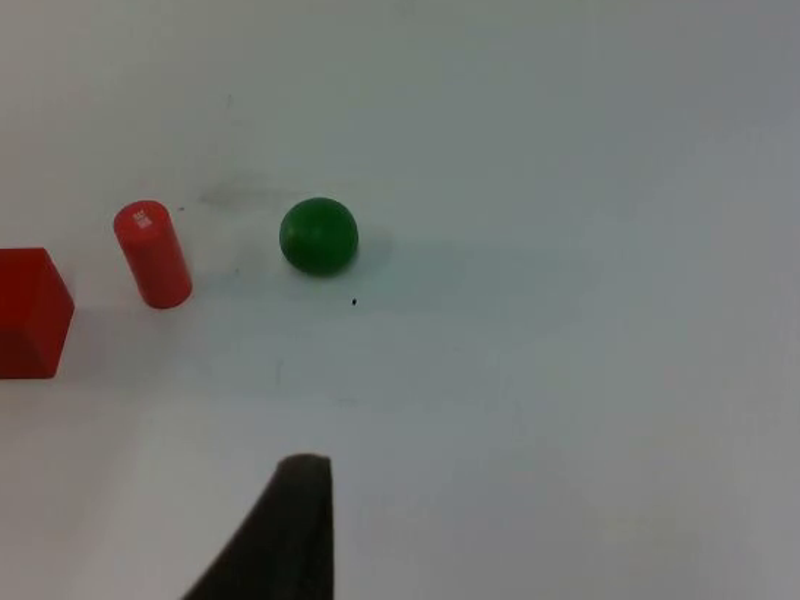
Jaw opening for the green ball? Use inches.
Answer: ~1.7 inches.
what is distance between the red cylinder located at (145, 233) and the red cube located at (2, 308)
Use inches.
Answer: ~3.1 inches.
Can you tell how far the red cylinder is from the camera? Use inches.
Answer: ~18.1 inches.
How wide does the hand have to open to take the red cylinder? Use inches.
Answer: ~1.1 inches.
